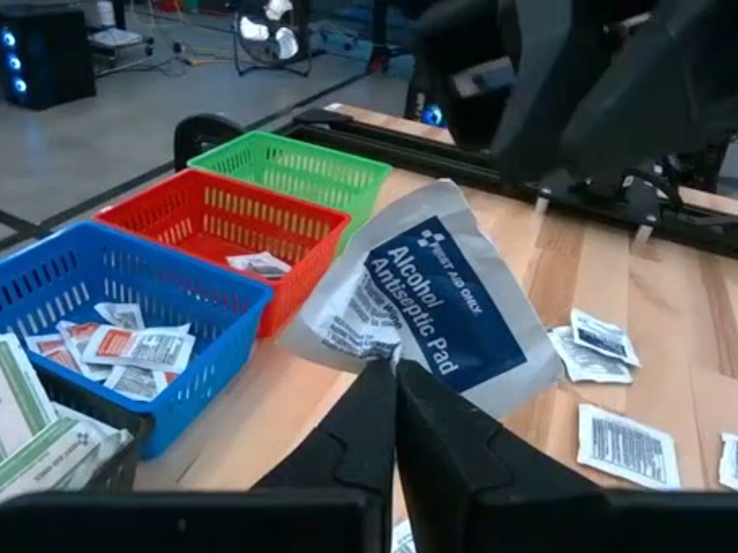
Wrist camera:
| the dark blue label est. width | 16 millimetres. |
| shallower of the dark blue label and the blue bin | The dark blue label. |
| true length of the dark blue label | 34 millimetres. |
